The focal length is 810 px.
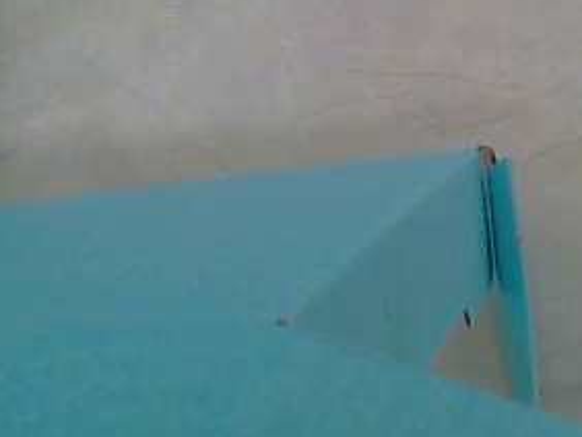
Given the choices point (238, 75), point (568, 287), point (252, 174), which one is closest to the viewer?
point (568, 287)

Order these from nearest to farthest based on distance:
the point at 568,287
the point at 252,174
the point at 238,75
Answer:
the point at 568,287
the point at 252,174
the point at 238,75

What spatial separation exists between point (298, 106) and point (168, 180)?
42mm

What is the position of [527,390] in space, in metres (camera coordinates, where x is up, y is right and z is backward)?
(-0.036, 0.049, -0.168)

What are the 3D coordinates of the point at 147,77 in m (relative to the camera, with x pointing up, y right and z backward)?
(0.044, -0.044, -0.255)

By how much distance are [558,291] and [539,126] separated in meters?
0.045

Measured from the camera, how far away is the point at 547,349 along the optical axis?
0.172 m

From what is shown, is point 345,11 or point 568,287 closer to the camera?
point 568,287

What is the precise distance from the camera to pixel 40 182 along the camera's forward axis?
24.9cm

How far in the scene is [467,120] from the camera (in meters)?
0.207

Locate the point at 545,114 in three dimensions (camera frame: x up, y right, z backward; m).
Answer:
(0.026, 0.065, -0.200)

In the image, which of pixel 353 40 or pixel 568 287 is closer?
pixel 568 287

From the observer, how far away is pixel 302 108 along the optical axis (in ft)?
0.748

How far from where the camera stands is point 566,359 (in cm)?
17.0

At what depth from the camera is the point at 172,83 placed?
0.822 ft

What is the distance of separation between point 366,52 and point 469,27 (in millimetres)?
30

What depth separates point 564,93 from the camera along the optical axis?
0.200 meters

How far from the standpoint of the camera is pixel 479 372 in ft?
0.573

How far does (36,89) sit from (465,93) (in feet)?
0.466

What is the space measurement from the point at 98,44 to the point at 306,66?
0.079m

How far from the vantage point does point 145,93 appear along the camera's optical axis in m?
0.252

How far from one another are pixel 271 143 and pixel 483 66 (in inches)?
2.44

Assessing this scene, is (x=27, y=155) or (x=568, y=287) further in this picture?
(x=27, y=155)
